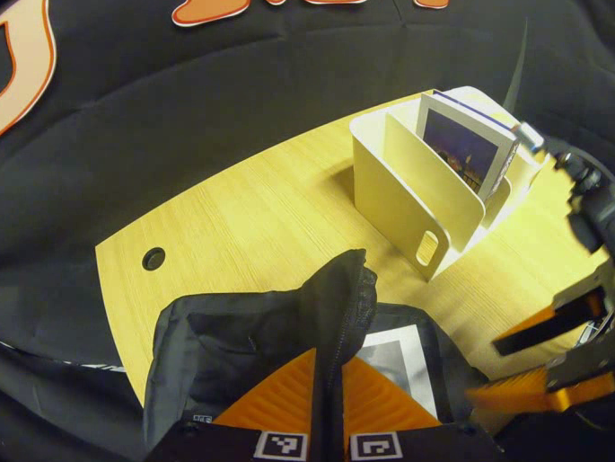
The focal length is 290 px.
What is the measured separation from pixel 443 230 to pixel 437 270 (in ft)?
0.45

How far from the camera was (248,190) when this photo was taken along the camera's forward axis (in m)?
0.59

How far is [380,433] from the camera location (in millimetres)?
63

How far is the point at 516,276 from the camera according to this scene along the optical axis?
15.66 inches

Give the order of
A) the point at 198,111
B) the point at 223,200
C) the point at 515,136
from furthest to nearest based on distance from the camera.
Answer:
the point at 223,200 > the point at 198,111 > the point at 515,136

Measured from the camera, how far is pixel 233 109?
0.50 m

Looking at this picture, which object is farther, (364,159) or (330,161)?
(330,161)

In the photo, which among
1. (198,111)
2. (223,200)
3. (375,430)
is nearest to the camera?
(375,430)

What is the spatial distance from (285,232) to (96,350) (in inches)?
30.03

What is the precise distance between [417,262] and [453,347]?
6.36 inches

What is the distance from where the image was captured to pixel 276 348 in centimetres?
33.4

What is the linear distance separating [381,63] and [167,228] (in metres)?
0.64

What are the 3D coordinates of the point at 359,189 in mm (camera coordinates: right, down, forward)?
(87, -80, 470)

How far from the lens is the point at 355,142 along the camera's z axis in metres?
0.40

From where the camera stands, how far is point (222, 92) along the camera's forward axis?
1.480 ft

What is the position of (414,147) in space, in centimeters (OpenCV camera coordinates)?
(16.4, -14.8, 40.6)

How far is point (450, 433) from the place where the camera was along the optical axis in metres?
0.06

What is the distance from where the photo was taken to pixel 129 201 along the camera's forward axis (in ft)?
1.74

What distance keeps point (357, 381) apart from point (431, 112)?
40.9cm

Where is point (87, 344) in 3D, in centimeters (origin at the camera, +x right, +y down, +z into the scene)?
(-67.7, 37.8, 61.4)

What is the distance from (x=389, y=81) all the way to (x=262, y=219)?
1.688 feet

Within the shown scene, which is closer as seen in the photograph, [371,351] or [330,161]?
[371,351]

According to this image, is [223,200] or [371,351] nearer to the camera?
[371,351]
